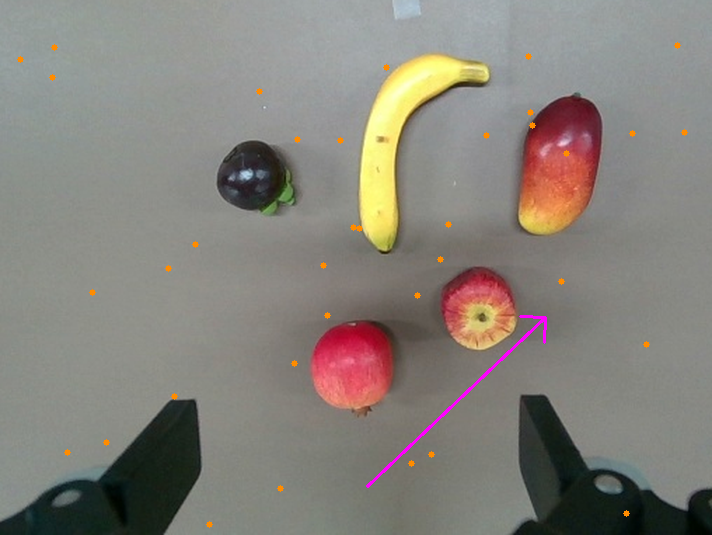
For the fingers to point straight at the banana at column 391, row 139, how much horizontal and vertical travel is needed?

5 millimeters right, 90 millimeters up.

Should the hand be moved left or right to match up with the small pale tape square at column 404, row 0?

Right.

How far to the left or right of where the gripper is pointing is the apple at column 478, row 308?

80 millimeters right.

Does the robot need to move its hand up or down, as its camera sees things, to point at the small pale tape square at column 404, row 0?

Up.

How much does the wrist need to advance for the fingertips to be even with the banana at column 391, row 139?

315 millimeters.

